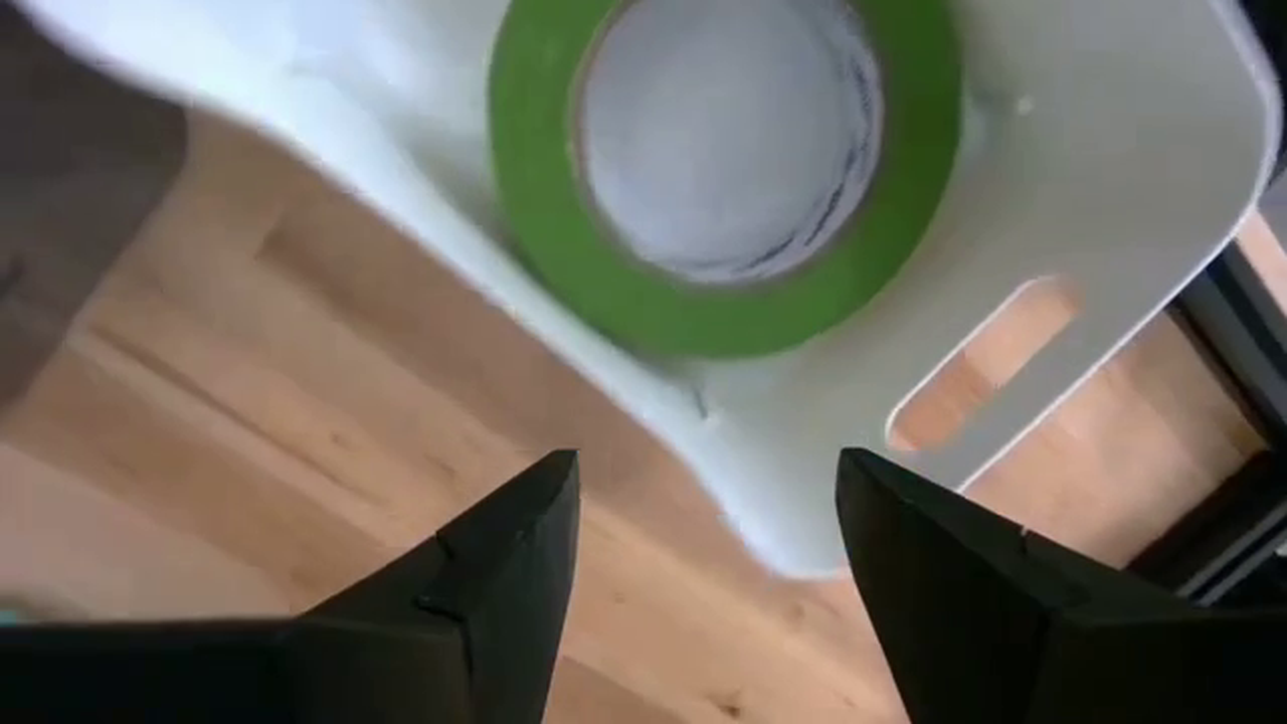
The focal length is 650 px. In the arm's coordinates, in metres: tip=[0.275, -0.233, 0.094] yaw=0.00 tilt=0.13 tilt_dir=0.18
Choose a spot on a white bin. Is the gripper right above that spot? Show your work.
White bin: at (1127, 182)
Going straight down, the gripper lands at: (661, 341)
Error right in the picture ≈ 0.107 m
Error up in the picture ≈ 0.044 m
Picture right, in the arm's axes = (cos(yaw), sin(yaw)) = (cos(0.00), sin(0.00)) = (1.000, 0.000)
Picture up, in the arm's axes = (-sin(yaw), cos(yaw)) = (0.000, 1.000)
Move = error right × picture right + error up × picture up = 0.107 × (1.000, 0.000) + 0.044 × (0.000, 1.000) = (0.107, 0.044) m
Goal = tip + move = (0.275, -0.233) + (0.107, 0.044) = (0.382, -0.189) m
Length of the move = √(0.107² + 0.044²) = 0.116 m
Lined up (within 0.02 m)? 0.116 ≥ 0.02, so no
